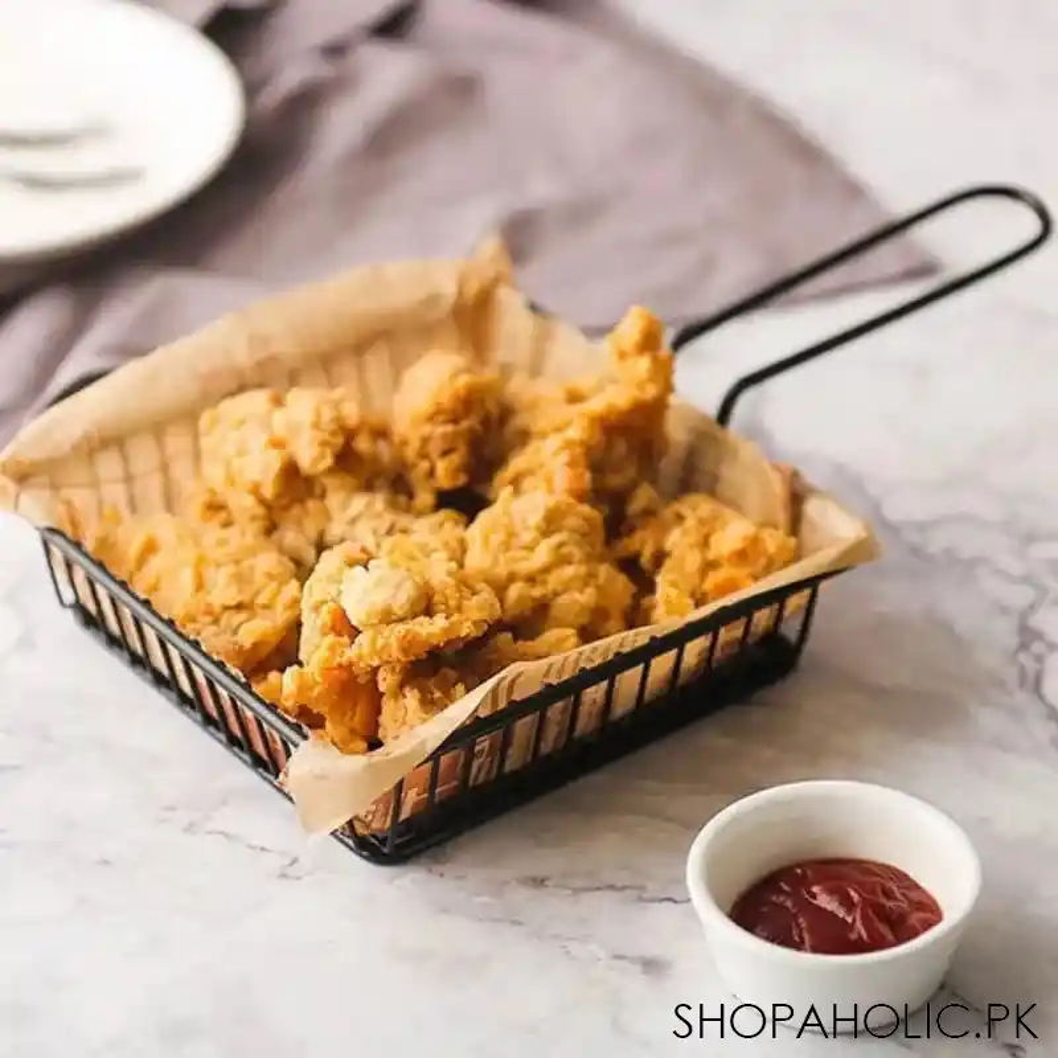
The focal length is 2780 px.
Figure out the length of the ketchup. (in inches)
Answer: 1.9
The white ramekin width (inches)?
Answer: 2.7
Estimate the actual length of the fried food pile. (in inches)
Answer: 7.1
